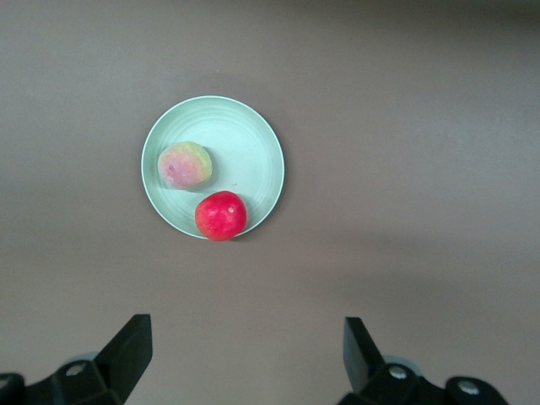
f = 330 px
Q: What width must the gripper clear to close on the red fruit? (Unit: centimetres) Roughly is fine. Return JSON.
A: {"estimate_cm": 8}
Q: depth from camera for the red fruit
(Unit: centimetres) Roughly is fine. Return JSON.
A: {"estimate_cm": 48}
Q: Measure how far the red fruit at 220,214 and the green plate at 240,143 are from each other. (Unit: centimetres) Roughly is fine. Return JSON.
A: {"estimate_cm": 13}
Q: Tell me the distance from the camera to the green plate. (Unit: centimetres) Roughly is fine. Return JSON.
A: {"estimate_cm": 53}
